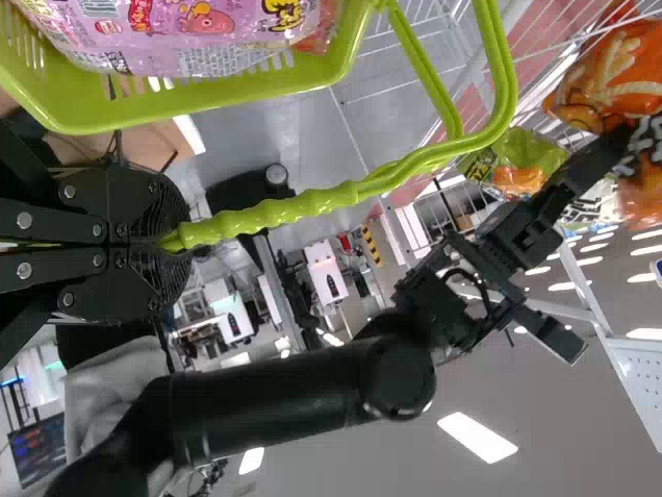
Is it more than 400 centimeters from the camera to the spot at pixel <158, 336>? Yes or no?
No.
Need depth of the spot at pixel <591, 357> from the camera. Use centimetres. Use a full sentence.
Looking through the camera, the spot at pixel <591, 357> is about 432 centimeters away.
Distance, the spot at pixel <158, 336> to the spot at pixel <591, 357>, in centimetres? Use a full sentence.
The spot at pixel <591, 357> lies at a distance from the spot at pixel <158, 336> of about 446 centimeters.
